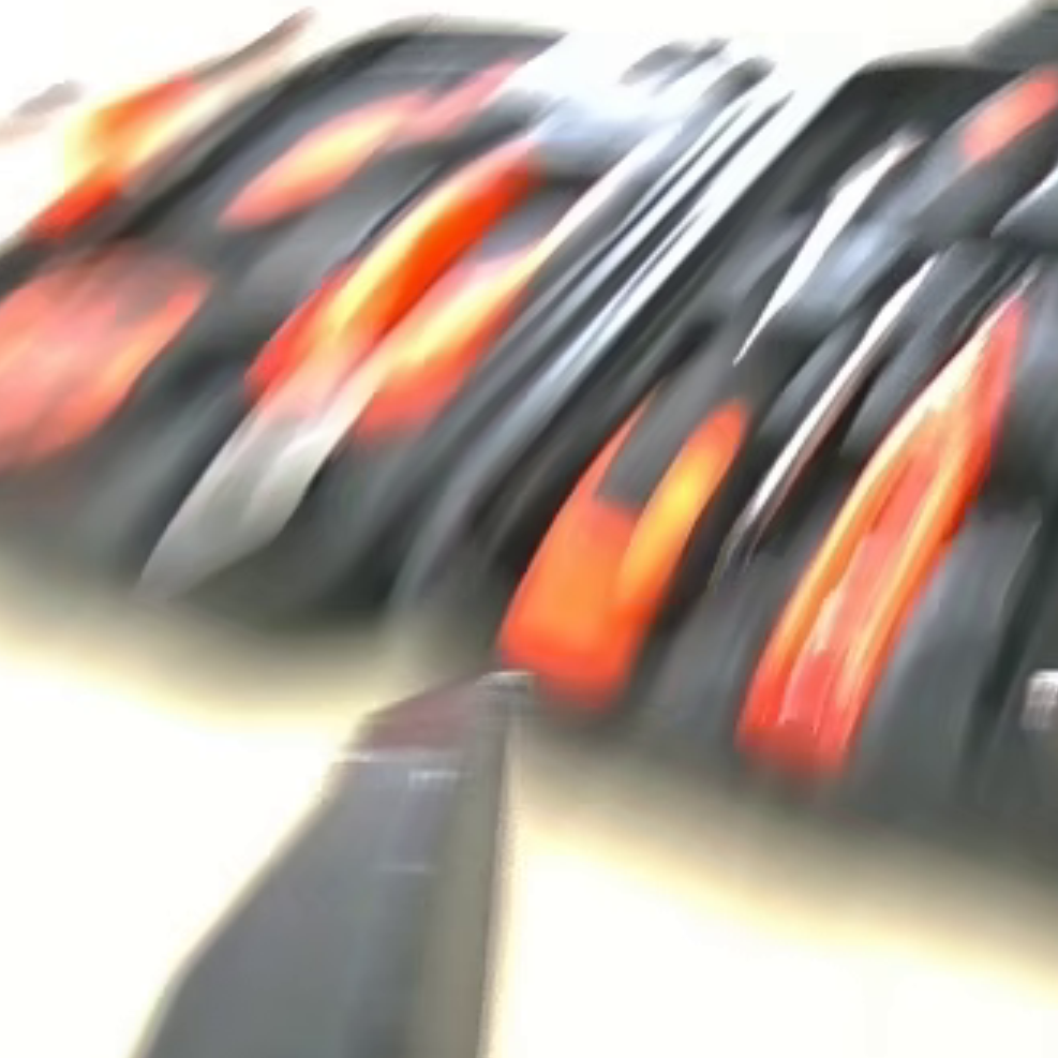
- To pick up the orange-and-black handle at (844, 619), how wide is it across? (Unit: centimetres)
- Maybe 2 centimetres.
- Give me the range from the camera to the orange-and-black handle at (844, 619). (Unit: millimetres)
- It's 186 millimetres away.
